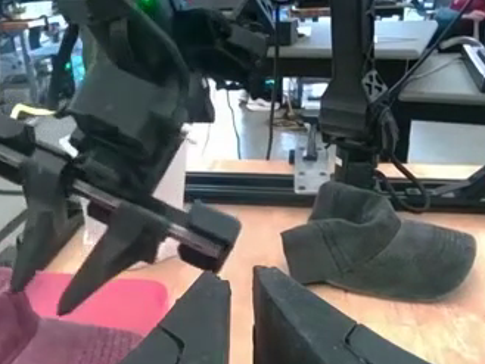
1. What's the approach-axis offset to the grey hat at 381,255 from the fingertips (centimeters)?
The gripper's remaining advance to be level with the grey hat at 381,255 is 34.1 cm.
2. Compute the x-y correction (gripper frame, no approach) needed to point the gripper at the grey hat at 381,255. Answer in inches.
Aligning the claw with the grey hat at 381,255 in the end effector's frame takes 7.1 in right and 6.6 in down.
